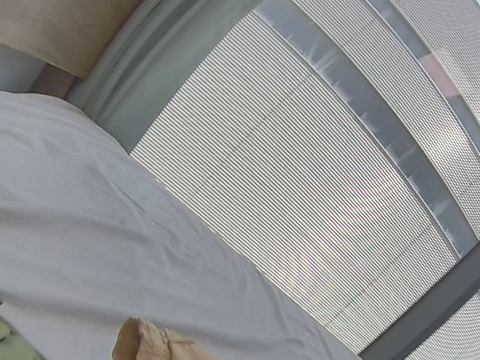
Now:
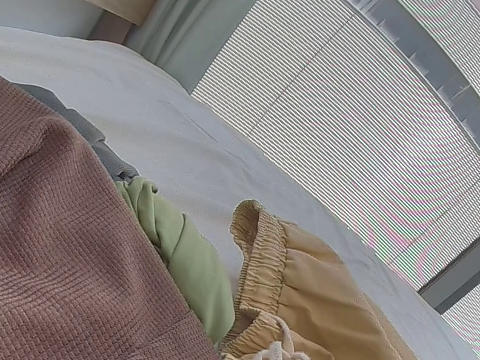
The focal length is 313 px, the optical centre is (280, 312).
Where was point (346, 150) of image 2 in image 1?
[289, 211]
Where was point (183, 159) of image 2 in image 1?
[90, 244]
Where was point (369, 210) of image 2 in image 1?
[313, 270]
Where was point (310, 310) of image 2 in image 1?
out of view
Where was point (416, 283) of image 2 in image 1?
[362, 342]
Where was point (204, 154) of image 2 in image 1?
[120, 232]
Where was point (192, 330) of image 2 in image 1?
out of view
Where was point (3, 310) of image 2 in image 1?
moved
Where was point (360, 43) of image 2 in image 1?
[307, 103]
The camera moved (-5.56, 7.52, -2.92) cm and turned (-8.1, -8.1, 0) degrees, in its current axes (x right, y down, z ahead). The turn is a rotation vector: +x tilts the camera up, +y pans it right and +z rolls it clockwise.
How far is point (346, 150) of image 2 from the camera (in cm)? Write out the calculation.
Match in image 1: (289, 211)
Lens distortion: too large to triangulate
Depth ≈ 108.3 cm
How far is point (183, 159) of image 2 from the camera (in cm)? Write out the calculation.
Match in image 1: (90, 244)
Lens distortion: too large to triangulate
Depth ≈ 40.6 cm
